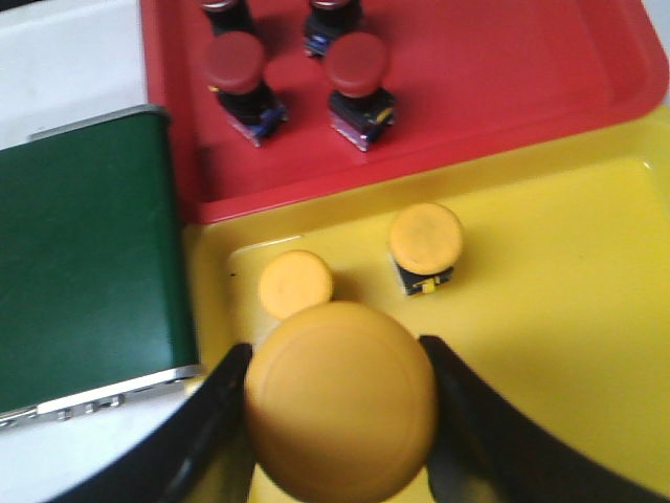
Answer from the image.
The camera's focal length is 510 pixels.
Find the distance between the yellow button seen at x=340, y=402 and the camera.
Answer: Roughly 3.6 inches
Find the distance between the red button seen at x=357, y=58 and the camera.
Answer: Roughly 11.4 inches
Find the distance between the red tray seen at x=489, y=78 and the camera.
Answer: Roughly 14.2 inches
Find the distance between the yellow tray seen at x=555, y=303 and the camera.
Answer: Roughly 12.4 inches
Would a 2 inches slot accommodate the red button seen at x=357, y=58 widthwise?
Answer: Yes
